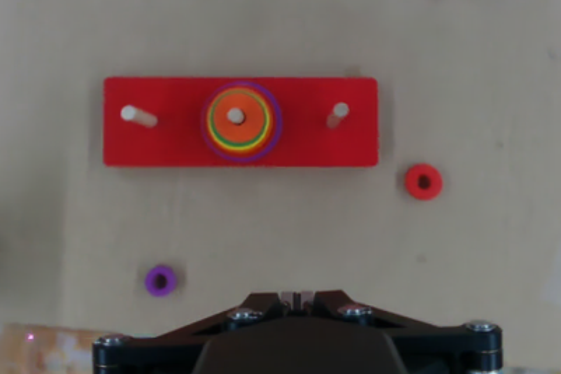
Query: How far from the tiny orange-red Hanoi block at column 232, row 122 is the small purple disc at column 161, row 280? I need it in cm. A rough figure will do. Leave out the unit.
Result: 13
